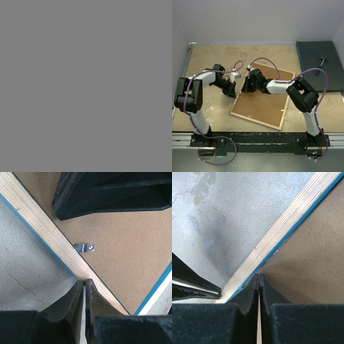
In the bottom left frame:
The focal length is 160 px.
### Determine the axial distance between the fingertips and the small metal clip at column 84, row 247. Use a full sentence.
The approach-axis offset between the TCP and the small metal clip at column 84, row 247 is 2.2 cm.

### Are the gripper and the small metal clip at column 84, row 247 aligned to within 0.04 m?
Yes.

